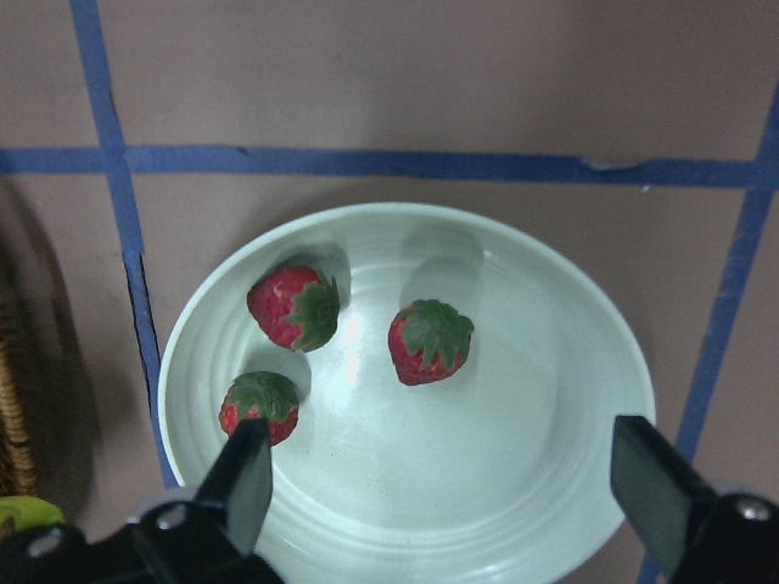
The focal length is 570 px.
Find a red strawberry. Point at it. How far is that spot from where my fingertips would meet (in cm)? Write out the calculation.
Where the fingertips would meet: pixel (440, 428), depth ≈ 15.9 cm
Red strawberry: pixel (429, 337), depth ≈ 20.3 cm
Forward = object depth - fingertip depth = 20.3 - 15.9 = 4.4 cm
Right of the fingertips ≈ -0.1 cm
Down from the fingertips ≈ -2.2 cm
Total distance = sqrt(forward^2 + right^2 + down^2) = sqrt(4.4^2 + (-0.1)^2 + (-2.2)^2) = 4.9 cm
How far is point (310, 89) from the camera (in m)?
0.200
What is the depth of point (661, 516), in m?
0.116
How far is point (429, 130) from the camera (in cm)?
20.2
